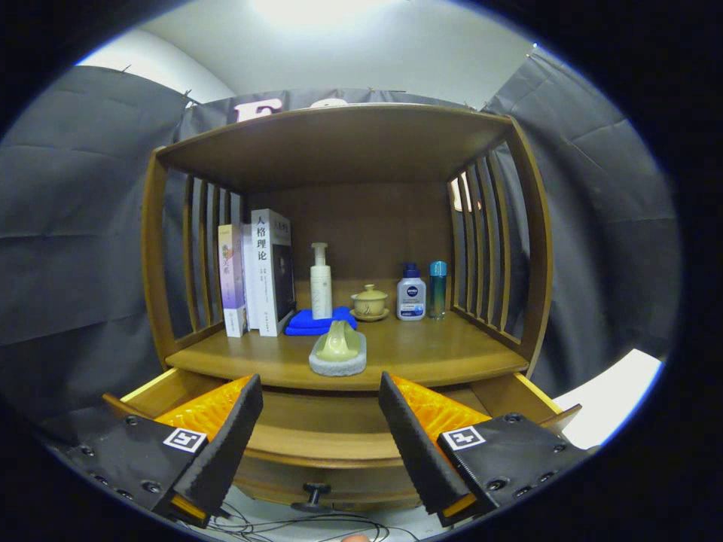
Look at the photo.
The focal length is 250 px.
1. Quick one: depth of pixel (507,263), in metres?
0.336 m.
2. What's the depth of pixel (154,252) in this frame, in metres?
0.269 m.
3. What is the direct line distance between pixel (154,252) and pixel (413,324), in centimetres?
49.3 cm.
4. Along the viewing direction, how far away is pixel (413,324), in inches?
19.4 in.
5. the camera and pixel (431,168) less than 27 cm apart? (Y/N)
N.
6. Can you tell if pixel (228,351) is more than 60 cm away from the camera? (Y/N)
N.
